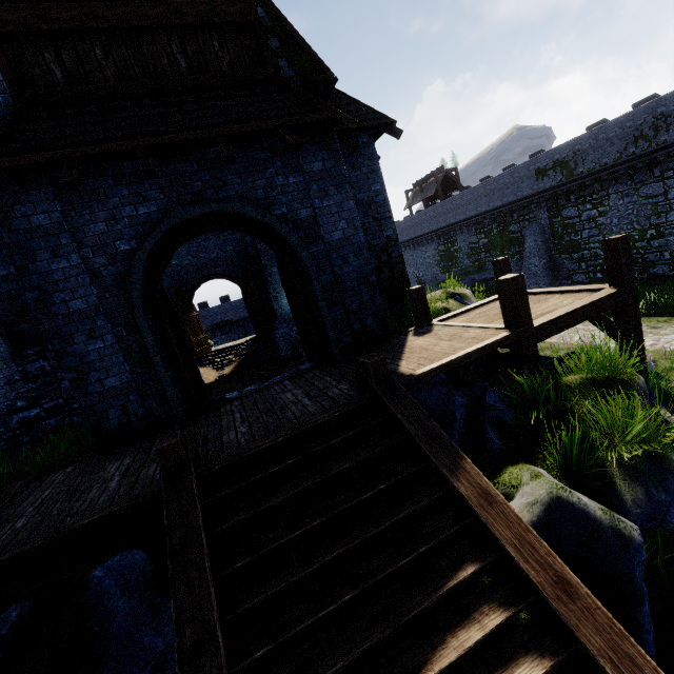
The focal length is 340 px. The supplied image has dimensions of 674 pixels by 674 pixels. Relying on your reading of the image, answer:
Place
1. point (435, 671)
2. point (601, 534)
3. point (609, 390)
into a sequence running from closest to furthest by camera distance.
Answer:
point (435, 671) → point (601, 534) → point (609, 390)

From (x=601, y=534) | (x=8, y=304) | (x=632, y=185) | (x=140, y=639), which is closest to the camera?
(x=140, y=639)

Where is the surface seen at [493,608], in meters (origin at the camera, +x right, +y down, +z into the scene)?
(1.42, 2.47, 3.07)

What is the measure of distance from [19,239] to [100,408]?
3123 millimetres

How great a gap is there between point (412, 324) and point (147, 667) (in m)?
8.74

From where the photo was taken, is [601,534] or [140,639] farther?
[601,534]

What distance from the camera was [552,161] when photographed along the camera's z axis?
80.6ft

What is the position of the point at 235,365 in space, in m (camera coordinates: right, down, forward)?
(-4.95, 1.41, 16.41)

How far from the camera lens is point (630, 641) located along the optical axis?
2686mm

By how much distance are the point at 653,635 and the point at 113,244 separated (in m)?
8.73

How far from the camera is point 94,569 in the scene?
128 inches

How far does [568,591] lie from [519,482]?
132cm

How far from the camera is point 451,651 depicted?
112 inches

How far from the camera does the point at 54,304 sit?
19.1 feet

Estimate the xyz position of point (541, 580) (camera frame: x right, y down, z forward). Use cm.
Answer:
(185, 220, 304)

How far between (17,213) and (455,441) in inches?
317

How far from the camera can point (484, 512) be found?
3525 millimetres

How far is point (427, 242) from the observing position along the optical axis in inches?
1614

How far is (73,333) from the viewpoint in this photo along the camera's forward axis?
5.95 meters

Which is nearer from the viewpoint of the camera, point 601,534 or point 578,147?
point 601,534

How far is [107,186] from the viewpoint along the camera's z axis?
601cm

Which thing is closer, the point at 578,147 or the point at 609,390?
the point at 609,390

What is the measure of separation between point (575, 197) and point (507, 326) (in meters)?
24.8
